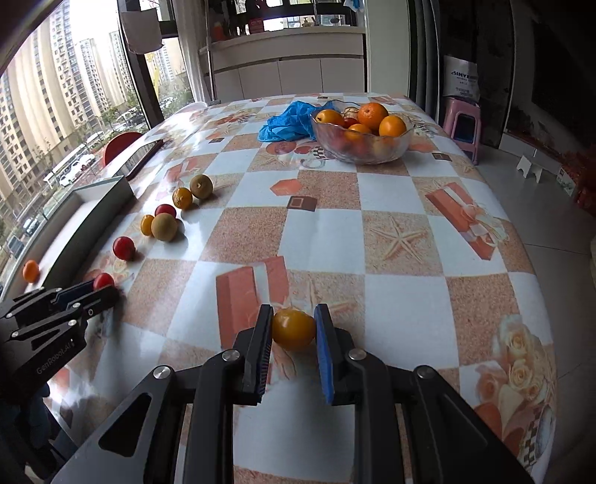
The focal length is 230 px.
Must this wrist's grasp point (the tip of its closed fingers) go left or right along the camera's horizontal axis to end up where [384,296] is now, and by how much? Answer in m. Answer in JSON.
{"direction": "right", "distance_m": 0.059}

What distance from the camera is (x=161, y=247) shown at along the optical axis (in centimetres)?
19.3

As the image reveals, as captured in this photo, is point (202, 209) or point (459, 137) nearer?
point (202, 209)

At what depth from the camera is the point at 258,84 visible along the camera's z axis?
1.283 m

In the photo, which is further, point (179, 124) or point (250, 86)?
point (250, 86)

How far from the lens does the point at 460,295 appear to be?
0.421ft

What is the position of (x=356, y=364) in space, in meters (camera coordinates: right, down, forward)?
(0.022, 0.038, 0.070)

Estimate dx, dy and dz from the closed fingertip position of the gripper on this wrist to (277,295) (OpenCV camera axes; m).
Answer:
(-0.011, -0.009, 0.021)

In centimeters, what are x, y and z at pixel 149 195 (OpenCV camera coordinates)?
(-19.5, -8.1, 26.2)

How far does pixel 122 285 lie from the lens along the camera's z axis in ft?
0.556

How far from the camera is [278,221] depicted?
0.634ft

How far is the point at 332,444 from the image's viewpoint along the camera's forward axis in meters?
0.087

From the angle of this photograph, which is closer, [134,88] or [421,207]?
[421,207]

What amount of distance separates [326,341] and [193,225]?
0.173m

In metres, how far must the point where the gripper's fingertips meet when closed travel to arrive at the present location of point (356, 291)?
0.045

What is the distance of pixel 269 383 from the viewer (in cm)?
11.3

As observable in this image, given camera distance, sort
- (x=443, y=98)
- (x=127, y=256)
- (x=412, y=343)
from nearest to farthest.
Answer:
(x=412, y=343)
(x=127, y=256)
(x=443, y=98)

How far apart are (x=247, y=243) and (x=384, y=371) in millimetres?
142

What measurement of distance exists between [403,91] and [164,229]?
156.7cm

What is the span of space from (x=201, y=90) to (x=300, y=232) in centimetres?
176.6

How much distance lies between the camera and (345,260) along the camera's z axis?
6.36 inches

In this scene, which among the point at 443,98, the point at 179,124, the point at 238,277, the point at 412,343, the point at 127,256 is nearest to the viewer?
the point at 412,343

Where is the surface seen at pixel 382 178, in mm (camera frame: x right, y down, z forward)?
(97, -82, 224)

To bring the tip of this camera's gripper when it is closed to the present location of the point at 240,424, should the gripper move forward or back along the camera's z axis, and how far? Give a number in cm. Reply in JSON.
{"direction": "back", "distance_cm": 3.1}

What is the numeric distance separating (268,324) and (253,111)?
19.88 inches

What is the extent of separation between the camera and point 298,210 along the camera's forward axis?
7.89 inches

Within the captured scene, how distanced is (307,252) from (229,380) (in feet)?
0.384
